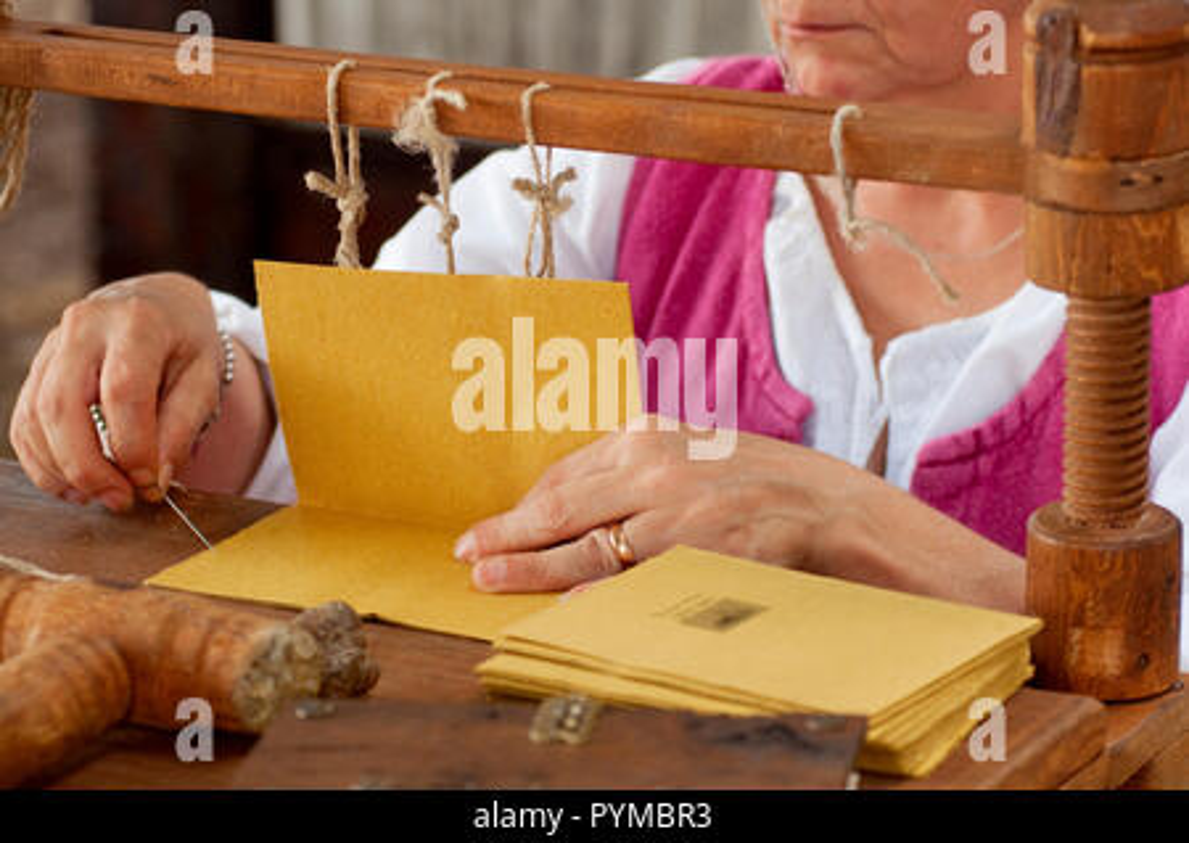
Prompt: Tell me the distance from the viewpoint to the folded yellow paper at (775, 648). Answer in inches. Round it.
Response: 45in

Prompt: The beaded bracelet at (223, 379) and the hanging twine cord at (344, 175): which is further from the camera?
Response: the beaded bracelet

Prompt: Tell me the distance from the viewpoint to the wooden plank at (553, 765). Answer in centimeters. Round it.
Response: 108cm

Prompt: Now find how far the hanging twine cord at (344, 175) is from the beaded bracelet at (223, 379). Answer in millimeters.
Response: 236mm

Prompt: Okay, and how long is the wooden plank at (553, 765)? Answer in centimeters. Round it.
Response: 21cm

